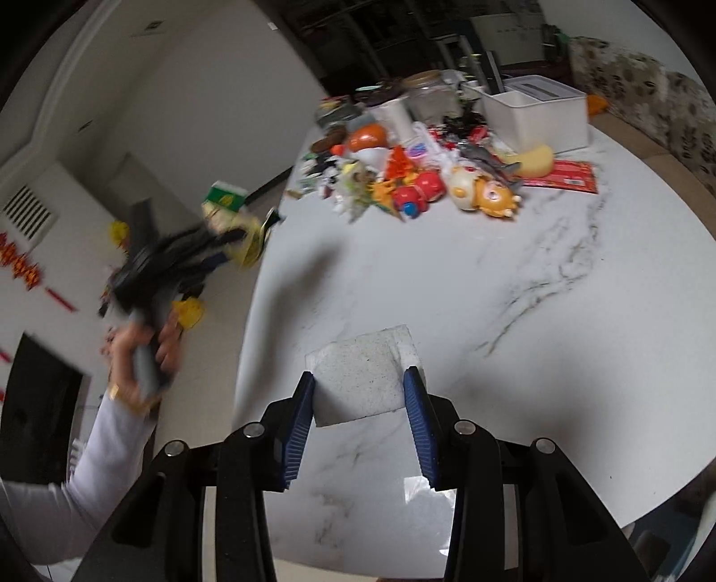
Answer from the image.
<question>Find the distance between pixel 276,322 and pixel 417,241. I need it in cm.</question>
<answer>24.4</answer>
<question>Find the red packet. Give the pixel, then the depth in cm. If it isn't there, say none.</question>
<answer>568,175, 27.7 cm</answer>
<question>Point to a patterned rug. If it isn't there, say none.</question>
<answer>none</answer>
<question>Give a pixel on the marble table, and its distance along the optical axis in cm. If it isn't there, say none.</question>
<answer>515,314, 24.2 cm</answer>
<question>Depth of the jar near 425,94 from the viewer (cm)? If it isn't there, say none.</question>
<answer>44.3</answer>
